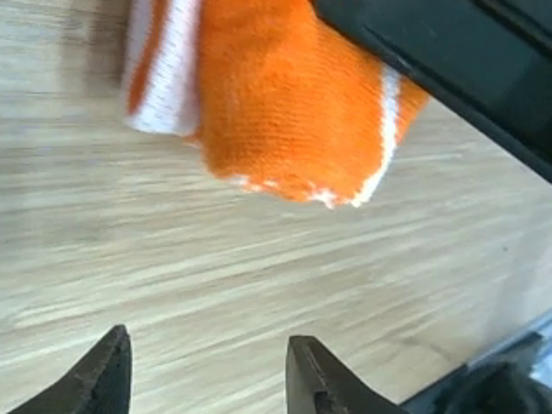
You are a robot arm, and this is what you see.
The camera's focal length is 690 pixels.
Would you say point <60, 345> lies more than 9 centimeters from where the camera is?
=> yes
What distance separates point <352, 213> from the camera?
=> The depth of point <352, 213> is 28.6 centimeters.
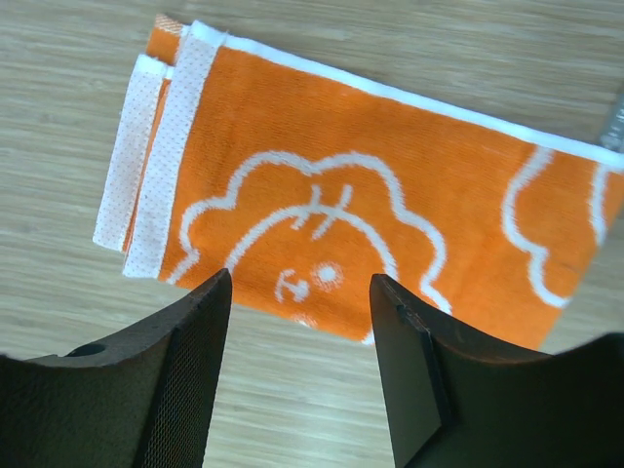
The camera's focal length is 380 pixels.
Would you say point <497, 439> lies more than 10 centimeters from where the camera is?
=> no
What distance separates point <58, 205> from the camera?
=> The depth of point <58, 205> is 22.8 centimeters.
